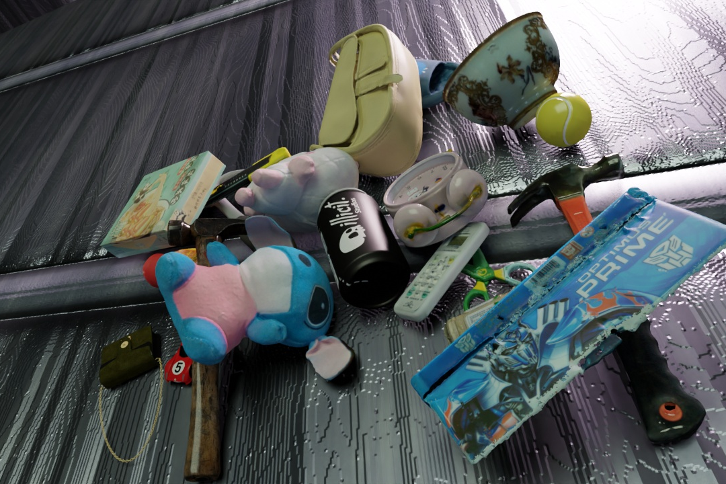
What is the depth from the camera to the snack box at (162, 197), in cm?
92.6
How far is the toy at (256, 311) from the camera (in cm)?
66.0
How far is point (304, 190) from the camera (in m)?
0.728
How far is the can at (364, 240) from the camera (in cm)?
71.0
